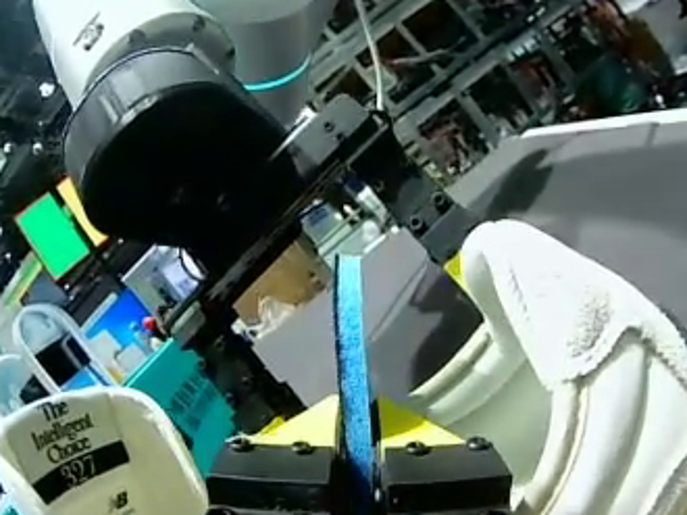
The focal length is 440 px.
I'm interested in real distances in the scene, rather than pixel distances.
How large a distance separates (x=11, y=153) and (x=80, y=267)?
2.000 metres

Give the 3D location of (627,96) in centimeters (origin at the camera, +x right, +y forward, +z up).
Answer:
(161.1, 201.5, 90.7)

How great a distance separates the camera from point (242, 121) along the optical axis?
0.476 feet

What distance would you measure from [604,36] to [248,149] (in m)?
2.626

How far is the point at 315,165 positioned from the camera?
0.529 feet

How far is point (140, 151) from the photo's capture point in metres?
0.124

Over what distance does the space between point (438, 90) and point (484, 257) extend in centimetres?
217.2

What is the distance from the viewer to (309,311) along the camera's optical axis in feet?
2.792

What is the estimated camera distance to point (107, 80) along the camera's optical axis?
0.395 feet

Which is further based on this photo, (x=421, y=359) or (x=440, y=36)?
(x=440, y=36)

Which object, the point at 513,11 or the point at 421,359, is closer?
the point at 421,359

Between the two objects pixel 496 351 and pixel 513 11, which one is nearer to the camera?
pixel 496 351

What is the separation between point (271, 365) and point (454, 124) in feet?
5.982

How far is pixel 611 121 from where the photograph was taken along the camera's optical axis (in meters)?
0.479

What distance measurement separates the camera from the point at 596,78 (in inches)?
79.38

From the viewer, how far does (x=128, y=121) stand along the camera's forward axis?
0.114 m

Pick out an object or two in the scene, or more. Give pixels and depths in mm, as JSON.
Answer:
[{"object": "white shoe", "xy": [592, 370], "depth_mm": 82}]

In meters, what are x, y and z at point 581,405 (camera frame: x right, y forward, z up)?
(0.051, 0.082, -0.033)
